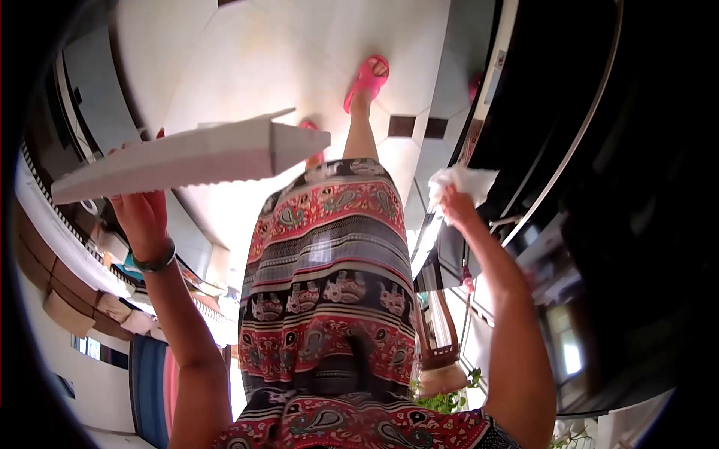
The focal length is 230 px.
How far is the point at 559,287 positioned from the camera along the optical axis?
1.968 m

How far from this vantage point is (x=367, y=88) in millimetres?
637

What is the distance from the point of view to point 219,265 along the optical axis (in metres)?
1.181

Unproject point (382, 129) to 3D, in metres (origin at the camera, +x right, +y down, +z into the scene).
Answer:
(0.061, -0.329, 0.830)

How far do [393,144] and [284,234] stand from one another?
0.597 meters

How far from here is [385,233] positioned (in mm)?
426

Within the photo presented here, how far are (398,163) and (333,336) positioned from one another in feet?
2.352

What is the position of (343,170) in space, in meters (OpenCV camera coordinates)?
(-0.051, -0.101, 0.507)

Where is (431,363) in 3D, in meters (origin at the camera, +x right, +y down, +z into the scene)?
(0.350, 0.797, 1.029)

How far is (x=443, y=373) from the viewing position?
3.265ft

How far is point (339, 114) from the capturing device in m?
0.747

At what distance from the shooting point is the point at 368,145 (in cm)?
59.2

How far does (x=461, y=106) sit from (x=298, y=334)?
33.74 inches

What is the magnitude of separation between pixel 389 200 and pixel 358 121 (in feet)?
1.013

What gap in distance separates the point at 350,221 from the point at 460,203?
30.3cm

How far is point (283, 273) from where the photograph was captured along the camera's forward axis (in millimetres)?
421

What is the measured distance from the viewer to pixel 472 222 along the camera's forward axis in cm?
52.9
